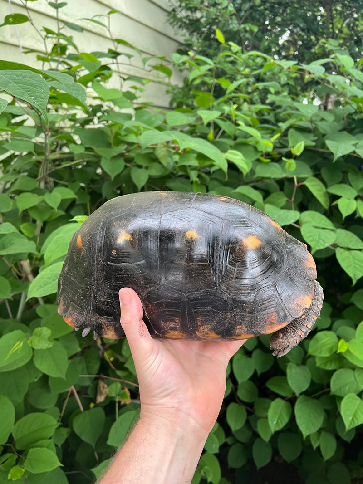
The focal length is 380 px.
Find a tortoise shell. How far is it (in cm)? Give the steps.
Location: (187, 269)
Edge pixels: (65, 261), (314, 275)
Size in pixels = sqrt((314 - 65)^2 + (275 - 261)^2) = 249 px
Actual size ≈ 23.5 cm
Depth = focal length * actual size / size in pixels = 380 * 23.5 / 249 = 35.9 cm
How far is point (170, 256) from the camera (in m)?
0.347
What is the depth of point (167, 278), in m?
0.350
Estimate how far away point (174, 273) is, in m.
0.349
